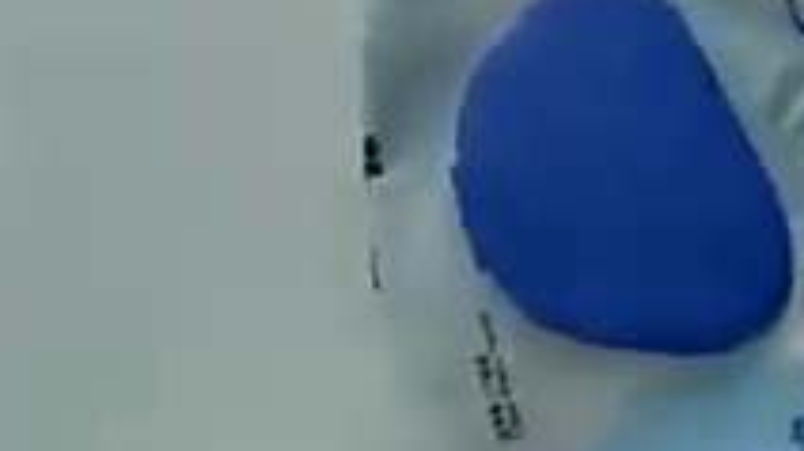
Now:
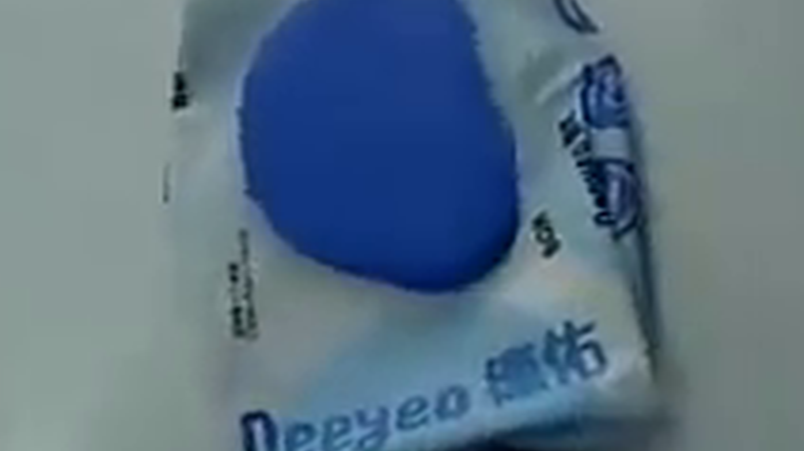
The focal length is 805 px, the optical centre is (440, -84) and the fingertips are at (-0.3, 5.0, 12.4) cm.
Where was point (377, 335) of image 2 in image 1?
[660, 411]
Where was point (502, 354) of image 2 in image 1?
out of view
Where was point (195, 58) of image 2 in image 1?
[385, 115]
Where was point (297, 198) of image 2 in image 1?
[539, 268]
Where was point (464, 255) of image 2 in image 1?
[745, 310]
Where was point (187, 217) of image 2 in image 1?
[407, 302]
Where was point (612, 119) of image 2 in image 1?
out of view
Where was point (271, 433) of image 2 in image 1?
out of view
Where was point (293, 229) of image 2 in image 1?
[541, 304]
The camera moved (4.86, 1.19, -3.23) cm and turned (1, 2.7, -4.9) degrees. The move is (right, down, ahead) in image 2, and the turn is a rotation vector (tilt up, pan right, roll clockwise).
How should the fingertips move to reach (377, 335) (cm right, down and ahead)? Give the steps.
In image 1: (660, 411)
Lens distortion: too large to triangulate
Depth ≈ 18.2 cm
Right of the camera ≈ -1.6 cm
Down from the camera ≈ 10.5 cm
From the fingertips = (right, down, depth) - fingertips = (-1.6, 10.5, 18.2) - (-0.3, 5.0, 12.4) = (-1.3, 5.5, 5.8) cm
Would closing now pinch that exact spot? no
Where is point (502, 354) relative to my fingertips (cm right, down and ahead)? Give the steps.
In image 1: out of view, so can't triangulate
Depth ≈ 17.0 cm
Right of the camera ≈ 1.5 cm
Down from the camera ≈ 10.4 cm
From the fingertips = (right, down, depth) - fingertips = (1.5, 10.4, 17.0) - (-0.3, 5.0, 12.4) = (1.8, 5.4, 4.6) cm
Would closing now pinch that exact spot? no
